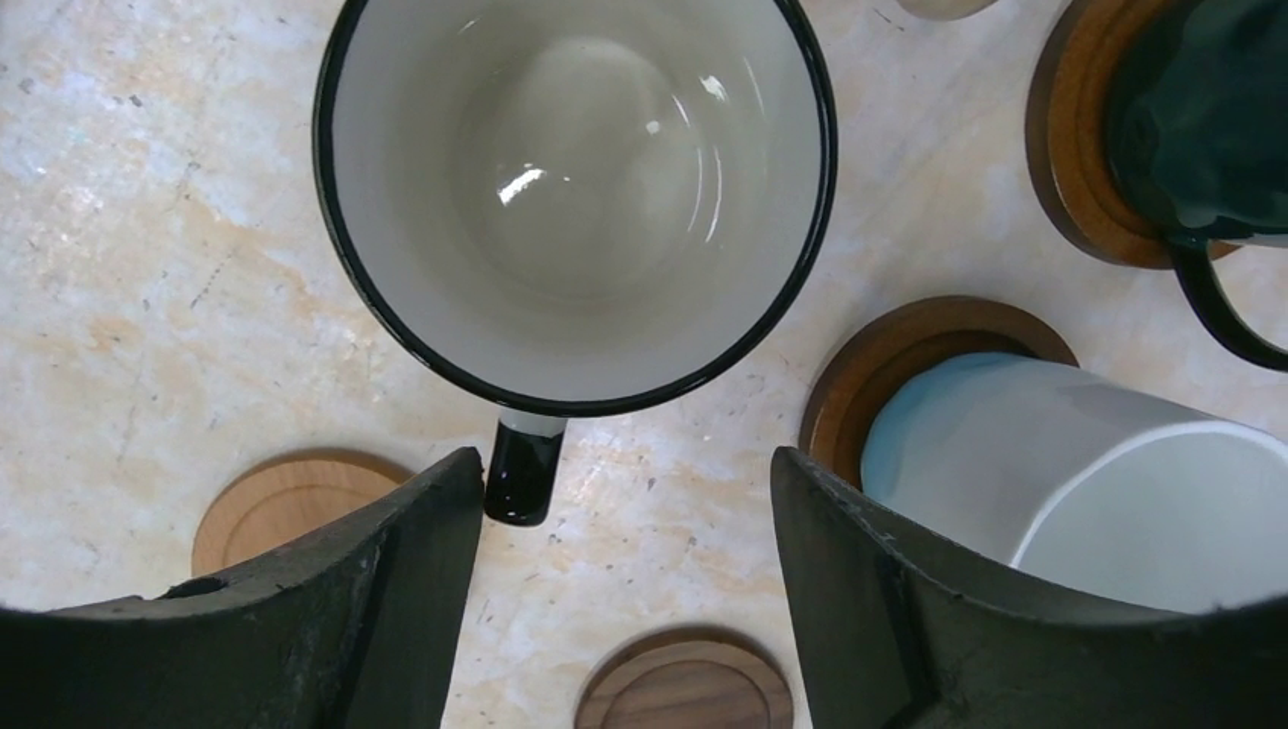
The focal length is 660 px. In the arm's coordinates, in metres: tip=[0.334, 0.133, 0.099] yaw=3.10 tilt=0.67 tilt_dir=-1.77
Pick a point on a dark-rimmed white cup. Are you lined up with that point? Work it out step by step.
Dark-rimmed white cup: pixel (577, 198)
Spot straight below the gripper: (601, 379)
Error right in the image ≈ -0.008 m
Error up in the image ≈ 0.061 m
Image right, in the arm's axes = (cos(yaw), sin(yaw)) = (cos(3.10), sin(3.10)) = (-0.999, 0.042)
Image up, in the arm's axes = (-sin(yaw), cos(yaw)) = (-0.042, -0.999)
Move = error right × image right + error up × image up = -0.008 × (-0.999, 0.042) + 0.061 × (-0.042, -0.999) = (0.005, -0.061) m
Goal = tip + move = (0.334, 0.133) + (0.005, -0.061) = (0.339, 0.072) m
Distance to move = √(0.005² + (-0.061)²) = 0.061 m
Lined up (within 0.02 m)? 0.061 ≥ 0.02, so no
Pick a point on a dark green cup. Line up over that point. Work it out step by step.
Dark green cup: pixel (1200, 122)
Spot straight below the gripper: (601, 379)
Error right in the image ≈ 0.168 m
Error up in the image ≈ 0.082 m
Image right, in the arm's axes = (cos(yaw), sin(yaw)) = (cos(3.10), sin(3.10)) = (-0.999, 0.042)
Image up, in the arm's axes = (-sin(yaw), cos(yaw)) = (-0.042, -0.999)
Move = error right × image right + error up × image up = 0.168 × (-0.999, 0.042) + 0.082 × (-0.042, -0.999) = (-0.171, -0.075) m
Goal = tip + move = (0.334, 0.133) + (-0.171, -0.075) = (0.163, 0.058) m
Distance to move = √((-0.171)² + (-0.075)²) = 0.187 m
Lined up to begin with (within 0.02 m)? 0.187 ≥ 0.02, so no
